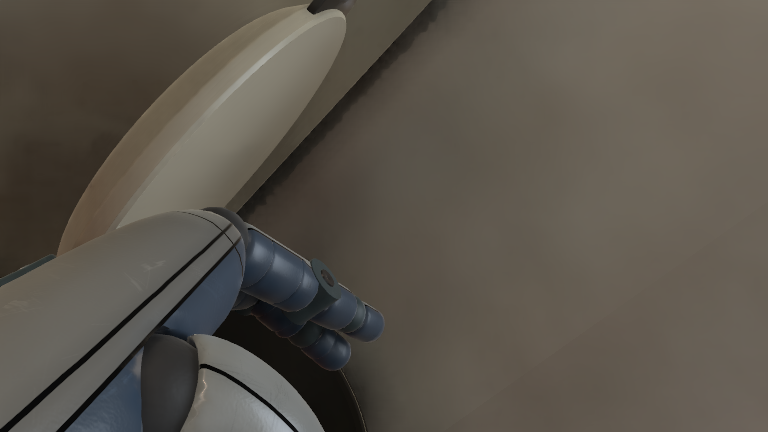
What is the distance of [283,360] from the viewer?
522mm

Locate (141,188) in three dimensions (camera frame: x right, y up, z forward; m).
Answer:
(-0.102, 0.012, 0.215)

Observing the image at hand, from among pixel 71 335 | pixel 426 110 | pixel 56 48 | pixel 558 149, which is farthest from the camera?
pixel 426 110

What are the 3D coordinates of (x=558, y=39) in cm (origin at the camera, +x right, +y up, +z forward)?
(15.8, 16.0, 46.3)

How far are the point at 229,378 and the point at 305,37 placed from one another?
219 millimetres

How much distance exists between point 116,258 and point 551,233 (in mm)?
410

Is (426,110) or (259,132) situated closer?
(259,132)

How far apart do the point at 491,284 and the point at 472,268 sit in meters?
0.02

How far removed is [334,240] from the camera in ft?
1.84

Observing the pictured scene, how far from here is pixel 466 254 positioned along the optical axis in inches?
19.09

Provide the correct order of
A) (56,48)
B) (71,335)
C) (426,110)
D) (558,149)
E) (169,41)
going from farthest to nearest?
(426,110) > (558,149) > (169,41) > (56,48) > (71,335)

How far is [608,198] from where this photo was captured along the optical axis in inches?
16.86

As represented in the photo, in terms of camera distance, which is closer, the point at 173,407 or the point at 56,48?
the point at 173,407

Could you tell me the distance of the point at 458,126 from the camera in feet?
1.65

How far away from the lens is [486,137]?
48.7cm

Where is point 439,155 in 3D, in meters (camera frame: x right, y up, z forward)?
(0.055, 0.060, 0.510)

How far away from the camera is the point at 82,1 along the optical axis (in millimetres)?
321

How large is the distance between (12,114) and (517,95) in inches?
15.86

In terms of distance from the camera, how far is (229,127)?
263mm

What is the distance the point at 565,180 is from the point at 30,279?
42.9 centimetres

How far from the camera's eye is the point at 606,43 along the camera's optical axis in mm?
442

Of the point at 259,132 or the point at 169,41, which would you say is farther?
the point at 169,41

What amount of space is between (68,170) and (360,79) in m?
0.30
